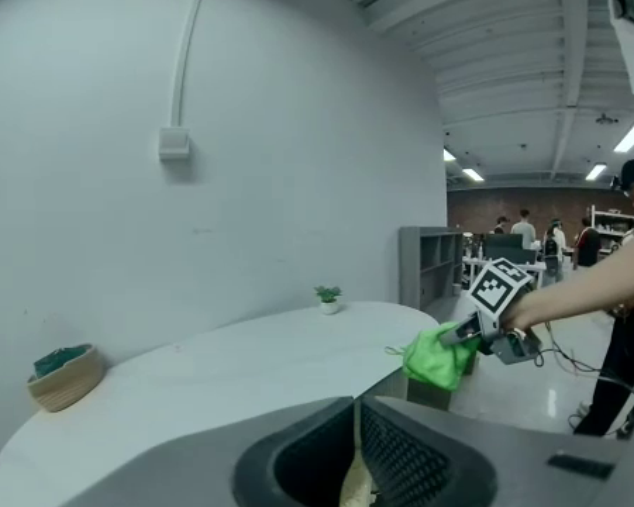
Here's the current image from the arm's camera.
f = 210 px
[request] the camera and the spot at pixel (502, 199) less than 6 metres apart?
[reply] yep
[request] Say the depth of the spot at pixel (347, 126). Use m. Tell me briefly.
[reply] 0.98 metres from the camera.
[request] Could you work out the distance between the spot at pixel (509, 144) and the spot at pixel (486, 193)? Use m. Tell me briefly.
[reply] Just about 1.58 metres.
[request] how far the spot at pixel (183, 230) from the spot at pixel (420, 145)
Use m. Tell me briefly.
[reply] 1.56 metres or so.
[request] I'd like to know which is nearer the camera: the spot at pixel (183, 230) or the spot at pixel (420, 145). Tell me briefly.
[reply] The spot at pixel (183, 230), I think.
